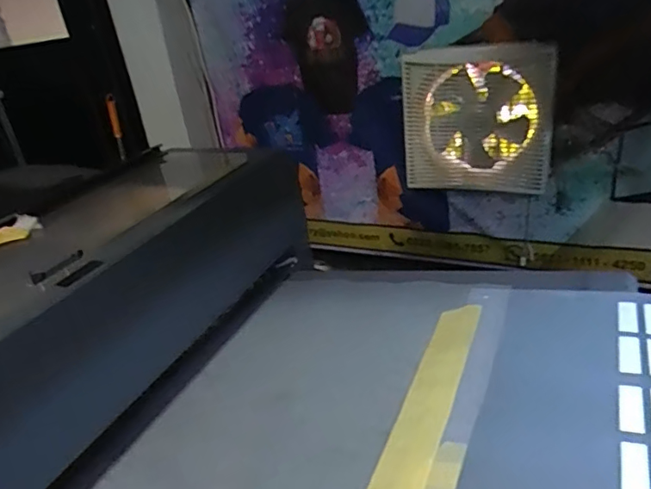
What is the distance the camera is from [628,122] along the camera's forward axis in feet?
3.812

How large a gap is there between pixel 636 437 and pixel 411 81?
1073 mm

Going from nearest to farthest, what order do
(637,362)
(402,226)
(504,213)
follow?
(637,362) → (504,213) → (402,226)

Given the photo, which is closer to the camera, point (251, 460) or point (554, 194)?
point (251, 460)

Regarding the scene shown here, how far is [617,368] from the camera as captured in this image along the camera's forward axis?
479mm

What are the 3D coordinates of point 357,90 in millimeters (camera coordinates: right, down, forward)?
(92, -438, 1448)

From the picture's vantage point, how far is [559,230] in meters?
1.319

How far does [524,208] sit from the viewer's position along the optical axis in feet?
4.400

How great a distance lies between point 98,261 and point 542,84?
107.3 cm

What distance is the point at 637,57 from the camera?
43.42 inches

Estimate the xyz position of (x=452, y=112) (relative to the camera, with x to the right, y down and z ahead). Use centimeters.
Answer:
(33.7, -35.1, 134.8)

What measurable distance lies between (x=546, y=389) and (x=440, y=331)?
14.5 cm

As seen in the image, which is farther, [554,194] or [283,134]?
[283,134]

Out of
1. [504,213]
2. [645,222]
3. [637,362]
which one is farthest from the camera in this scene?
[504,213]

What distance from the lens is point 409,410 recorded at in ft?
1.652

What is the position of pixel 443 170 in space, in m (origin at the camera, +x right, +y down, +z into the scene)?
(0.321, -0.199, 1.377)

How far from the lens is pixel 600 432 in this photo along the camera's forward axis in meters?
0.423

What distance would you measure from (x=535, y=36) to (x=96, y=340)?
1133 millimetres

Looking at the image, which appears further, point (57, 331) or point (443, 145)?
point (443, 145)

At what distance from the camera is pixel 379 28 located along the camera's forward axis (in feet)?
4.519

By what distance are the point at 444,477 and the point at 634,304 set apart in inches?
11.95

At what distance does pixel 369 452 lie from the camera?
1.547 ft

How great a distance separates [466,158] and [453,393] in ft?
3.274
